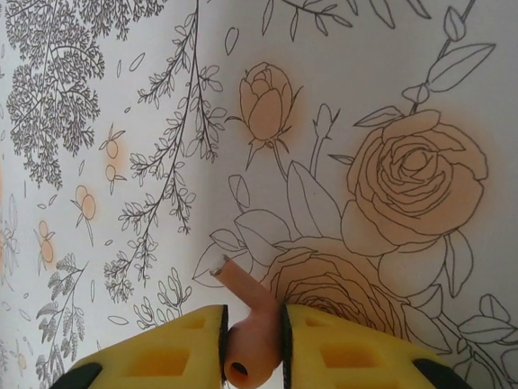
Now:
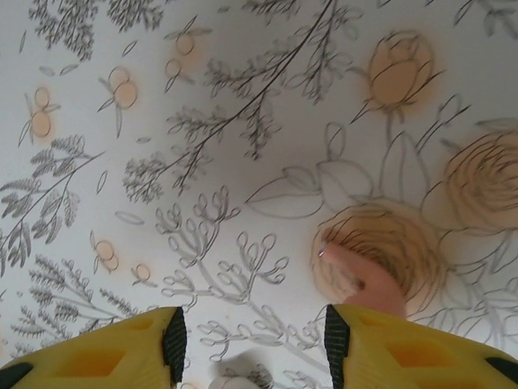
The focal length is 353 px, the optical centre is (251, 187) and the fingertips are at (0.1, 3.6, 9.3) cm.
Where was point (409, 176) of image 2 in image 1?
[316, 204]
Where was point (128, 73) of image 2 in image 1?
[85, 188]
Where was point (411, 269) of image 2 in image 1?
[363, 314]
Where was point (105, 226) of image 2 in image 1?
[105, 333]
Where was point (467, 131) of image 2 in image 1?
[349, 137]
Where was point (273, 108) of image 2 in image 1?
[184, 179]
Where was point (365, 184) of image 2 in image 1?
[281, 227]
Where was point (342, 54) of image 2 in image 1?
[216, 108]
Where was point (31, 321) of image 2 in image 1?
out of view
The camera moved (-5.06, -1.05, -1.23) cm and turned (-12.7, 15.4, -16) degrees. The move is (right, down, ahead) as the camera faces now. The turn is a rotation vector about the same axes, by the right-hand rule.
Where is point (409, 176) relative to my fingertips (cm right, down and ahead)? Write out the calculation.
Match in image 1: (316, 204)
Lens distortion: small
Corrected for the turn = (316, 204) rotated by (12.7, -15.4, 16) degrees = (225, 130)
Disparity in x = 225 - 409 = -184 px
Pixels from centre = 225 - 251 = -26 px
Depth = (focal length * move right - pixels from centre * move ahead) / disparity = (353 * (-5.06) - (-26) * (-1.23)) / (-184) = (-1786.18 - 31.98) / (-184) = -1818.16 / (-184) = 9.9 cm
Right of the camera = (x - centre x) * depth / focal length = (409 - 251) * 9.9 / 353 = 4.4 cm
Down from the camera = (y - centre y) * depth / focal length = (176 - 187) * 9.9 / 353 = -0.3 cm
From the fingertips = (right, down, depth) - fingertips = (4.4, -0.3, 9.9) - (0.1, 3.6, 9.3) = (4.3, -3.9, 0.6) cm
Would the fingertips close on that exact spot? no
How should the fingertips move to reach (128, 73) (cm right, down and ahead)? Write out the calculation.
Match in image 1: (85, 188)
Lens distortion: small
Corrected for the turn = (85, 188) rotated by (12.7, -15.4, 16) degrees = (-41, 28)
Disparity in x = -41 - 128 = -169 px
Pixels from centre = -41 - 251 = -292 px
Depth = (focal length * move right - pixels from centre * move ahead) / disparity = (353 * (-5.06) - (-292) * (-1.23)) / (-169) = (-1786.18 - 359.16) / (-169) = -2145.34 / (-169) = 12.7 cm
Right of the camera = (x - centre x) * depth / focal length = (128 - 251) * 12.7 / 353 = -4.4 cm
Down from the camera = (y - centre y) * depth / focal length = (73 - 187) * 12.7 / 353 = -4.1 cm
From the fingertips = (right, down, depth) - fingertips = (-4.4, -4.1, 12.7) - (0.1, 3.6, 9.3) = (-4.5, -7.7, 3.4) cm
Would the fingertips close on that exact spot? no
